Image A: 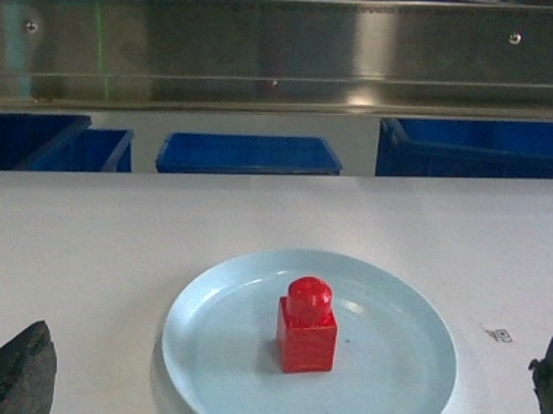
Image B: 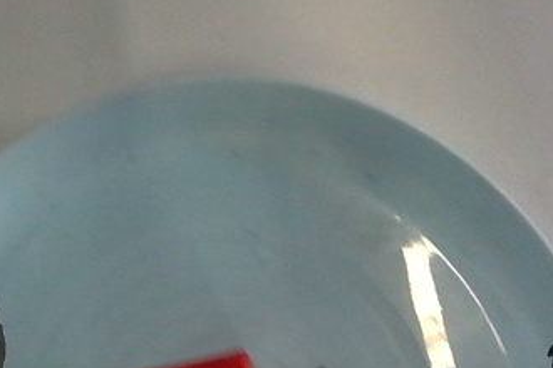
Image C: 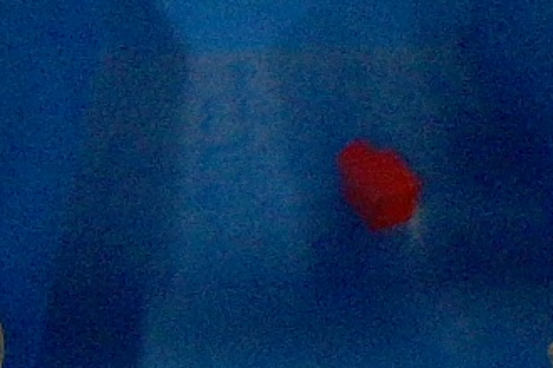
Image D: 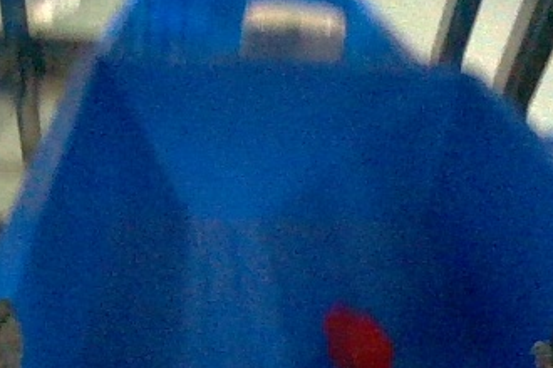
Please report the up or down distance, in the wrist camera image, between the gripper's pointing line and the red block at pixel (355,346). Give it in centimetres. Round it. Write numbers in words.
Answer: down: twenty-eight centimetres
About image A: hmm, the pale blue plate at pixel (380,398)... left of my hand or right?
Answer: right
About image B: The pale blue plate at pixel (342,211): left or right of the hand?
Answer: right
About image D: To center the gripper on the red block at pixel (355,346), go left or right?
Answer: right
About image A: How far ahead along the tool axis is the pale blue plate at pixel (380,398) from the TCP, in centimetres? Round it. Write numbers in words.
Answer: seventeen centimetres
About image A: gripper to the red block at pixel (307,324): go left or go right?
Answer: right
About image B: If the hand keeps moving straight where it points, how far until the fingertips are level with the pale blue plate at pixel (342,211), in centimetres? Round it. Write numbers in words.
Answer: eight centimetres
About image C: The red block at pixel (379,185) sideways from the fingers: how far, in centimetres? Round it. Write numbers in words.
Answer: right: nine centimetres
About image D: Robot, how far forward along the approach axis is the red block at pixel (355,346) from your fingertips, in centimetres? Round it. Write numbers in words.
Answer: twenty-eight centimetres
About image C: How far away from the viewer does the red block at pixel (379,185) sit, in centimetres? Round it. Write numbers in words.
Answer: forty-two centimetres
